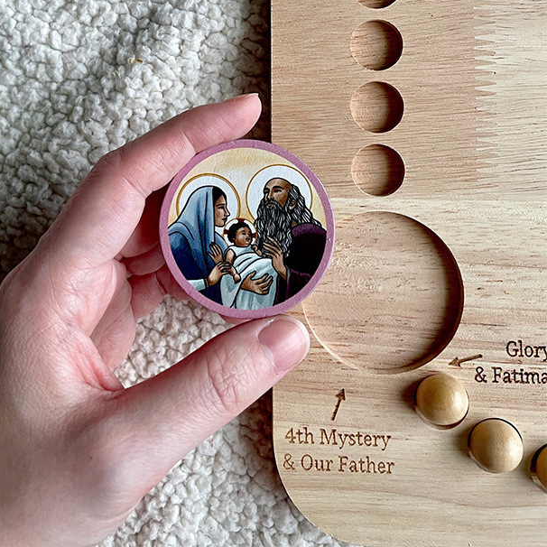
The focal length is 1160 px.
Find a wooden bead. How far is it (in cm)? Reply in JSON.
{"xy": [496, 446], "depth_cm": 35.3}
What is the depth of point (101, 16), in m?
0.395
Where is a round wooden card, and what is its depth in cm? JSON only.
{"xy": [247, 230], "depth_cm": 35.7}
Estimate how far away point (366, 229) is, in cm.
37.3
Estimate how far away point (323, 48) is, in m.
0.378
